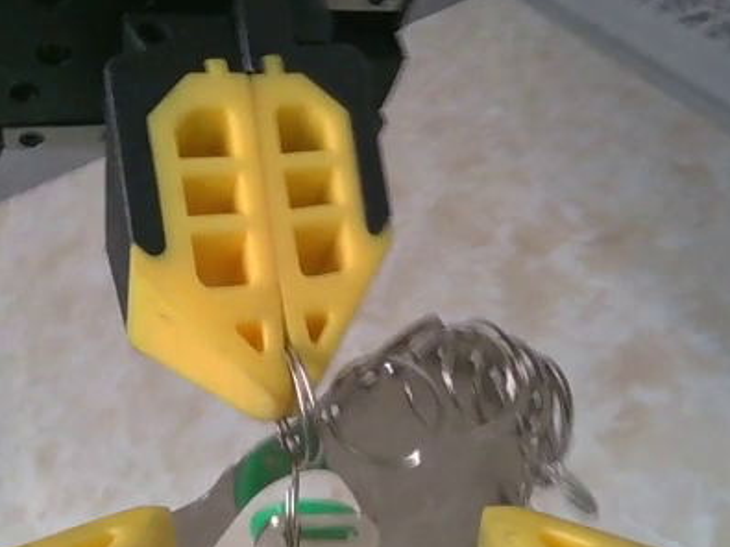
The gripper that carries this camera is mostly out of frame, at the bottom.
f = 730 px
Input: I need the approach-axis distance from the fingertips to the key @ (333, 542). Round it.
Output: 3 cm from the fingertips.
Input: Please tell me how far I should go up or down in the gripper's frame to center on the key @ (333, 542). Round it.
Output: It's 3 cm down.
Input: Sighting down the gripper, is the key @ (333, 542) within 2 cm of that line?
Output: No
